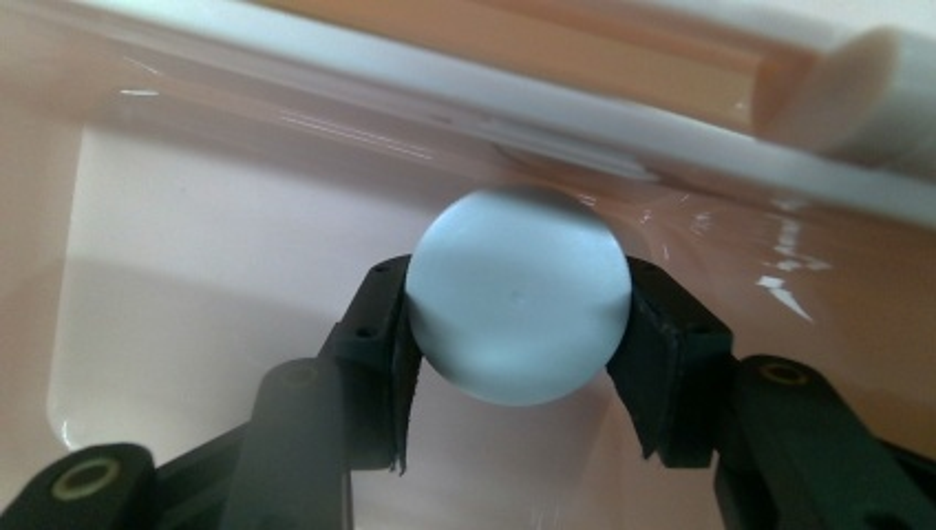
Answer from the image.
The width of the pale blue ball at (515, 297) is 0.040m.
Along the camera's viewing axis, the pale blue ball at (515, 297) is 0.084m out.
